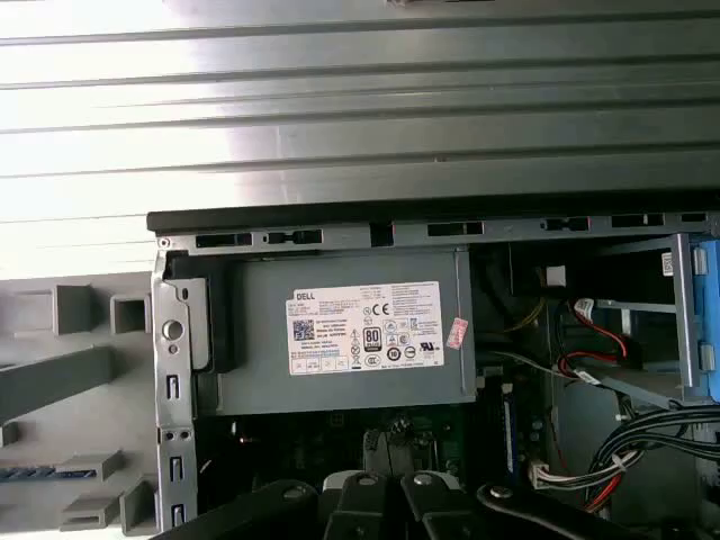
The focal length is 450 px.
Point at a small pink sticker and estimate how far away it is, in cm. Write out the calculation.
Position in the image: (458, 332)
Edge pixels: (453, 347), (462, 319)
Span in the image = sqrt((462 - 453)^2 + (347 - 319)^2) = 29 px
Actual span ≈ 1.5 cm
Distance = focal length * actual span / span in the image = 450 * 1.5 / 29 = 23.3 cm
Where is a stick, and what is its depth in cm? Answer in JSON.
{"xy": [26, 474], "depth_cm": 35.6}
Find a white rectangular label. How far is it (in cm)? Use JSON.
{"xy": [367, 330], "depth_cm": 22.4}
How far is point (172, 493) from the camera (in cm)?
20.5
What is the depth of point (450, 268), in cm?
22.5
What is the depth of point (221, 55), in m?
0.39
